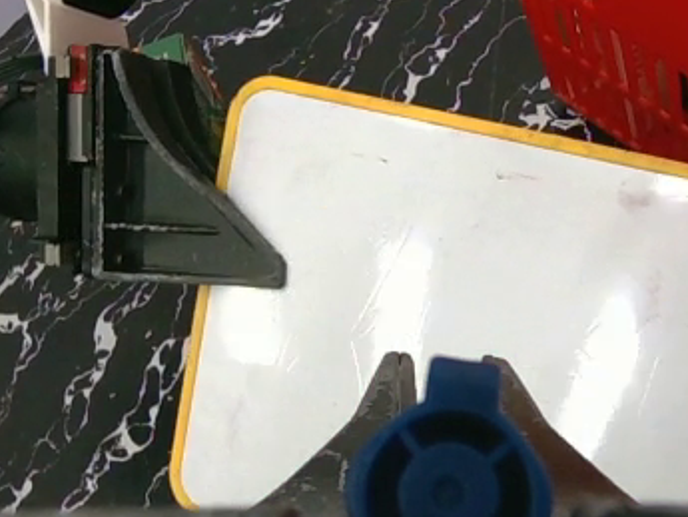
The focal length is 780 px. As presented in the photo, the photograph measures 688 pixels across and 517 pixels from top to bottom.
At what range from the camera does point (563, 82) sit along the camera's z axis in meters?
0.46

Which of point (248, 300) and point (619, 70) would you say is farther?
point (619, 70)

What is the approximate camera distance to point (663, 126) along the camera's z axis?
0.39m

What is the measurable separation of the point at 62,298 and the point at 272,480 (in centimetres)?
25.2

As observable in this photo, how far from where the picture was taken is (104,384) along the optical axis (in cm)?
49.3

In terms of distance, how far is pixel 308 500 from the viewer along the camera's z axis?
84 millimetres

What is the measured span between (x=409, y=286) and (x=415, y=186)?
41 millimetres

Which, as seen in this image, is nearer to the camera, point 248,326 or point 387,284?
point 387,284

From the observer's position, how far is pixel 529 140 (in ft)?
0.95

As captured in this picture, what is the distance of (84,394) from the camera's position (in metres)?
0.49

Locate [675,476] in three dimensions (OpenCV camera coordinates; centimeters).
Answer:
(12.1, 8.0, 27.1)

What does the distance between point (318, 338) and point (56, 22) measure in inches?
6.86

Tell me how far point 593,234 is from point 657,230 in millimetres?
23

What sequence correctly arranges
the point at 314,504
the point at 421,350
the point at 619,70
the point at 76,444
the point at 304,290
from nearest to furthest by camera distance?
the point at 314,504 → the point at 421,350 → the point at 304,290 → the point at 619,70 → the point at 76,444

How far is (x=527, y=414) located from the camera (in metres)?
0.11

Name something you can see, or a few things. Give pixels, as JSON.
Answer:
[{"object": "blue marker", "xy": [451, 504]}]

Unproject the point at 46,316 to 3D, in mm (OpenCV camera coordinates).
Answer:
(-190, 38, 539)

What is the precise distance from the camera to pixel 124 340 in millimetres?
507
